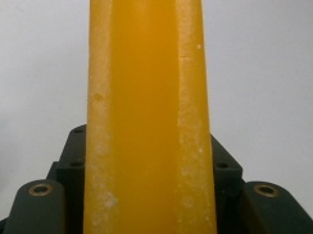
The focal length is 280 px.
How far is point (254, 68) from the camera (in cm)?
28.6
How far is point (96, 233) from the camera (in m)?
0.071
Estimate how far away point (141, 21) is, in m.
0.079
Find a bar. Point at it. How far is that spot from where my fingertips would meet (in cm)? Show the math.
Where the fingertips would meet: pixel (144, 158), depth ≈ 11.2 cm
Bar: pixel (149, 96), depth ≈ 7.6 cm
Ahead = object depth - fingertip depth = 7.6 - 11.2 = -3.6 cm
Right of the fingertips ≈ -0.2 cm
Down from the fingertips ≈ -1.8 cm
Distance = sqrt(ahead^2 + right^2 + down^2) = sqrt((-3.6)^2 + (-0.2)^2 + (-1.8)^2) = 4.0 cm
